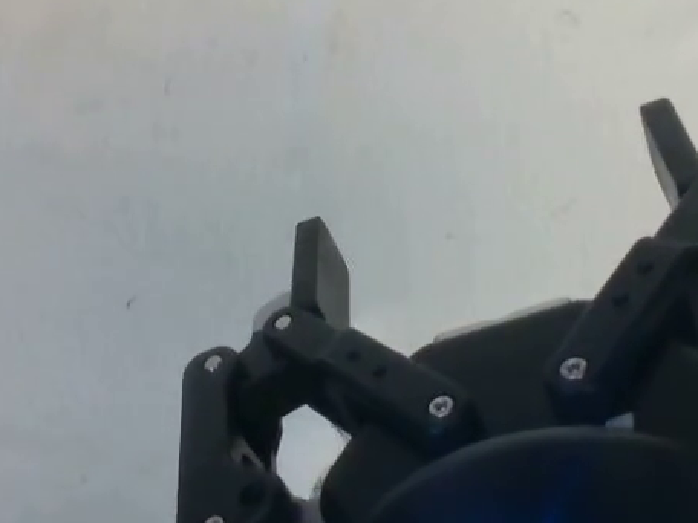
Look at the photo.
Question: Need depth of the spot at pixel (319,450) from the camera.
A: 152 centimetres
B: 75 centimetres
Answer: B

Question: Please identify which of the spot at pixel (45,358) and the spot at pixel (605,193) is nearest the camera.
A: the spot at pixel (605,193)
B: the spot at pixel (45,358)
Answer: A

Question: How far off is the spot at pixel (110,214) from whoever took this picture?
A: 61 centimetres
B: 501 centimetres
C: 123 centimetres
D: 248 centimetres
Answer: A

